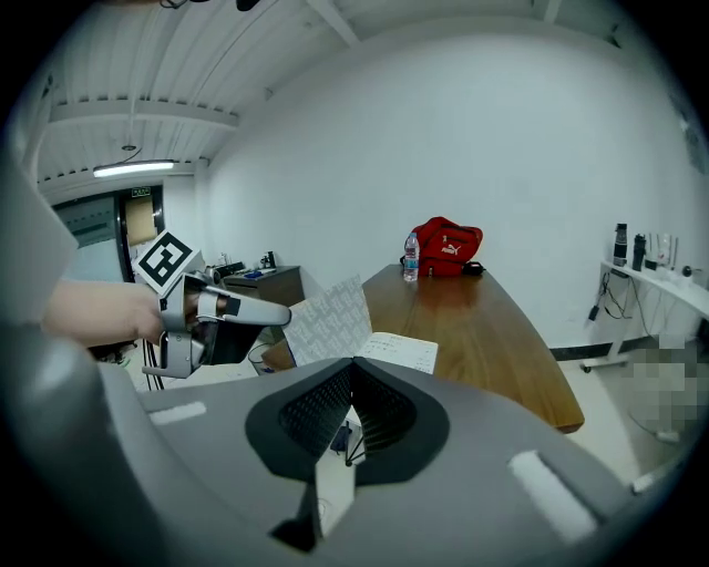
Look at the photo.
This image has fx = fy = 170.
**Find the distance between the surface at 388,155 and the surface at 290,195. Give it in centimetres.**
About 90.2 cm

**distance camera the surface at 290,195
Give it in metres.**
About 1.358 m

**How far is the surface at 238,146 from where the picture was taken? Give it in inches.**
About 60.9 in

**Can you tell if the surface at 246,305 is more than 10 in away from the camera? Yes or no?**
No

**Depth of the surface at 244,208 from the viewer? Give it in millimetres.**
About 1730 mm

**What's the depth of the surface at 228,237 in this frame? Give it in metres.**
About 2.071 m

